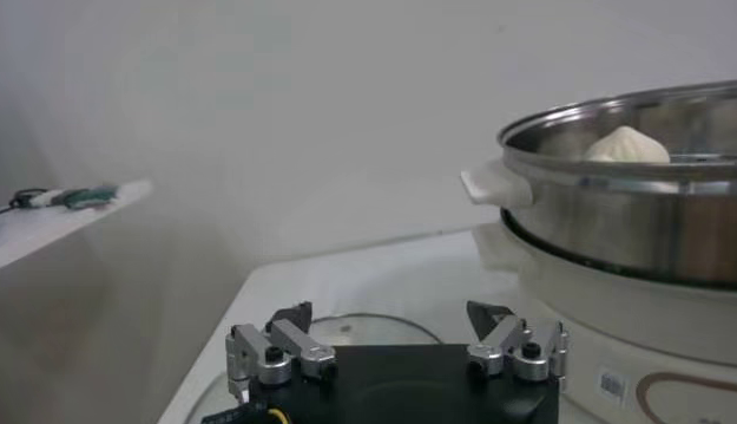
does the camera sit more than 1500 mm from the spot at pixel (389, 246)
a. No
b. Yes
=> a
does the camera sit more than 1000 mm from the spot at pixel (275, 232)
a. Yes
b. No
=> b
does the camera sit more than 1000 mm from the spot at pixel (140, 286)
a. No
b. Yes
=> a
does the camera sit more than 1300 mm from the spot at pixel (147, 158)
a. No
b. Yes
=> a
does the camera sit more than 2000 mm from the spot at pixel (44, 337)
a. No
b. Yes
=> a
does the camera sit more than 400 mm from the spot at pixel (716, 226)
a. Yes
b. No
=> b
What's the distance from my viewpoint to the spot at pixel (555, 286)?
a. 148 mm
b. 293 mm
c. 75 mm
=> b
